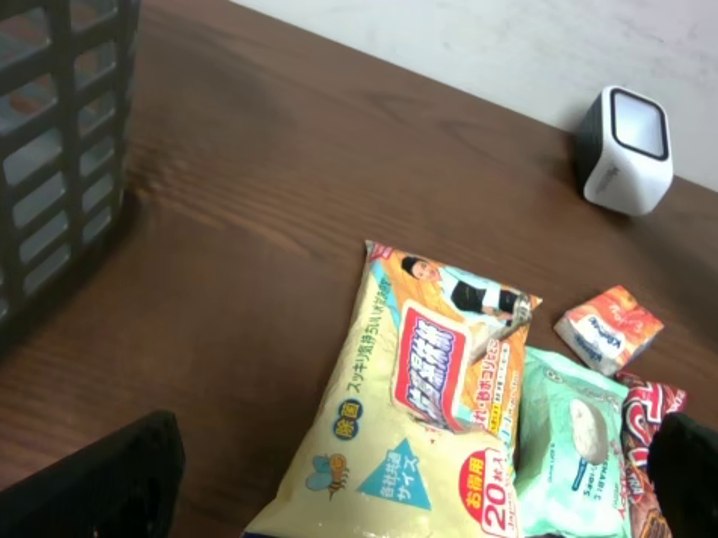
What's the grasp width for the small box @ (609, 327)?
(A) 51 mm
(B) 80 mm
(A) 51 mm
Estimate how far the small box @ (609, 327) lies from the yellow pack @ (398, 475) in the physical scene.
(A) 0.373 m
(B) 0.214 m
(B) 0.214 m
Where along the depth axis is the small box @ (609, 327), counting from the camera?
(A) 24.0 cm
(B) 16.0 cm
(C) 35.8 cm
(C) 35.8 cm
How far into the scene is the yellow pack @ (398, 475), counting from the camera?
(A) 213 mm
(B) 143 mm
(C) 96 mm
(A) 213 mm
